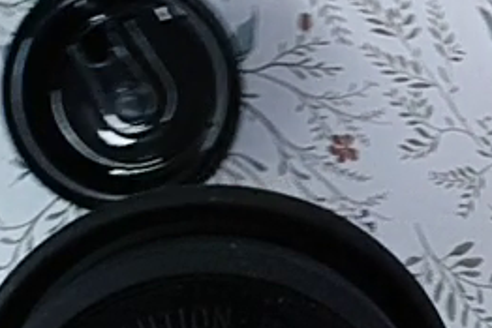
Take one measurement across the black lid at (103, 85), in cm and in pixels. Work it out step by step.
Actual span ≈ 8.6 cm
Edge pixels: (4, 108), (233, 56)
Apparent span = sqrt((233 - 4)^2 + (108 - 56)^2) = 235 px
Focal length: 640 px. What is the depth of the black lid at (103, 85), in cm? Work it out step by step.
Distance from the camera = focal length * actual span / apparent span = 640 * 8.6 / 235 = 23.4 cm
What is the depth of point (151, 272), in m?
0.090
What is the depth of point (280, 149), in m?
0.290
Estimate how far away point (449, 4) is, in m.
0.314
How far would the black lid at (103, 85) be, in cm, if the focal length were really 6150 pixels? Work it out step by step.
Distance from the camera = focal length * actual span / apparent span = 6150 * 8.6 / 235 = 225.1 cm
